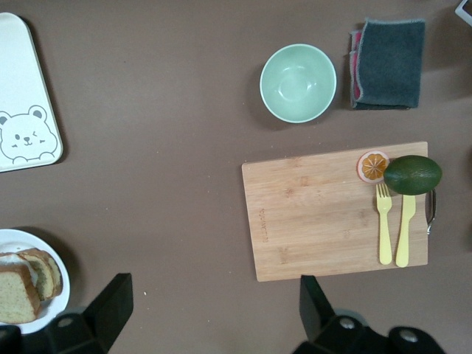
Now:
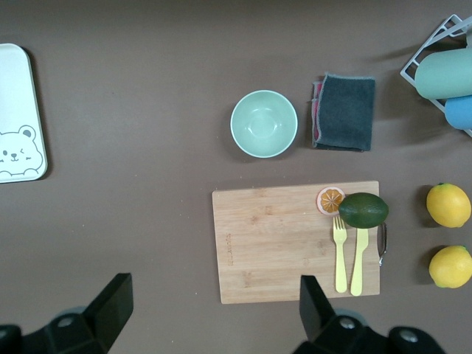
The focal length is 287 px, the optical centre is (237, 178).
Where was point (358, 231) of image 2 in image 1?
[404, 198]
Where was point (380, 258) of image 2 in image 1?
[429, 226]
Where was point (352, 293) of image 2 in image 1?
[398, 265]
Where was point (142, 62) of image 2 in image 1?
[154, 23]
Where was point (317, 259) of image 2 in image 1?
[359, 231]
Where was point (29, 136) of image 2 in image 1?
[39, 116]
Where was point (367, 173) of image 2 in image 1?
[414, 133]
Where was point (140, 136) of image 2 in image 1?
[158, 108]
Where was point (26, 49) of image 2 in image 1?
[25, 17]
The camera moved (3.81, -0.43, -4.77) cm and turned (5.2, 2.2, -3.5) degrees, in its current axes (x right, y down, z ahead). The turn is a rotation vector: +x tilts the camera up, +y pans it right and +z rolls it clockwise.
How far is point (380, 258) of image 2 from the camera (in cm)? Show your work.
Match in image 1: (429, 226)
Lens distortion: small
Corrected for the turn = (429, 226) rotated by (-5.2, -2.2, 3.5) degrees = (413, 263)
Disparity in x = 413 - 380 = 33 px
Pixels from centre = 413 - 237 = 176 px
Depth = (focal length * move right - pixels from centre * move ahead) / disparity = (287 * 3.81 - 176 * (-4.77)) / 33 = (1093.47 - (-839.52)) / 33 = 1932.99 / 33 = 58.6 cm
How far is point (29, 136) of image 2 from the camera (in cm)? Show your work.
Match in image 1: (39, 116)
Lens distortion: small
Corrected for the turn = (39, 116) rotated by (-5.2, -2.2, 3.5) degrees = (29, 129)
Disparity in y = 129 - 136 = -7 px, too small to triangulate
Depth by eye ≈ 57.6 cm
